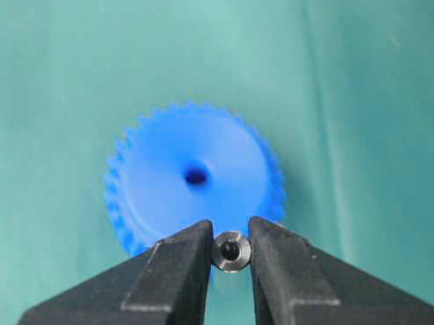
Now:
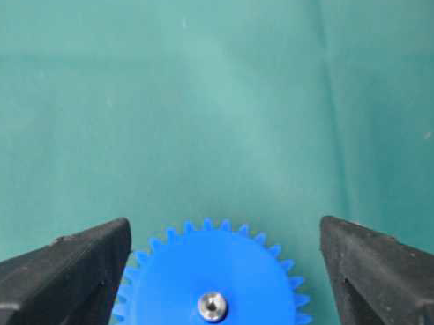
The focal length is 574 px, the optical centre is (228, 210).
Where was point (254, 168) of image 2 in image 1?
[233, 61]
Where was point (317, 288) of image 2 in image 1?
[291, 165]
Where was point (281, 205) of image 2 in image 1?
[259, 94]
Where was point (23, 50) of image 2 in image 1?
out of view
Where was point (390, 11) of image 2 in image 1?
out of view
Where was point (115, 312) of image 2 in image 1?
[110, 179]
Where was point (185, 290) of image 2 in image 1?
[171, 155]
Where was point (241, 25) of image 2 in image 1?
out of view
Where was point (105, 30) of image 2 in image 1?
out of view
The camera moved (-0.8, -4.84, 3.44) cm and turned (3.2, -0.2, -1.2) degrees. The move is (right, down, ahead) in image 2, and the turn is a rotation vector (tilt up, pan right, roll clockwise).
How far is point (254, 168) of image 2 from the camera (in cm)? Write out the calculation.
In image 1: (233, 61)
Lens distortion: small
With the camera's turn undone = (233, 61) rotated by (-3.2, 0.2, 1.2) degrees = (238, 95)
Disparity in y = 95 − 168 = -73 px
Pixels from centre = 95 − 210 = -115 px
Depth = (focal length × move down − pixels from centre × move ahead) ÷ disparity = (574 × (-4.84) − (-115) × 3.44) ÷ (-73) = (-2778.16 − (-395.6)) ÷ (-73) = -2382.56 ÷ (-73) = 32.6 cm
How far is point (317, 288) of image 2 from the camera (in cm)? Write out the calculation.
In image 1: (291, 165)
Lens distortion: small
With the camera's turn undone = (291, 165) rotated by (-3.2, 0.2, 1.2) degrees = (293, 198)
Disparity in y = 198 − 288 = -90 px
Pixels from centre = 198 − 210 = -12 px
Depth = (focal length × move down − pixels from centre × move ahead) ÷ disparity = (574 × (-4.84) − (-12) × 3.44) ÷ (-90) = (-2778.16 − (-41.28)) ÷ (-90) = -2736.88 ÷ (-90) = 30.4 cm
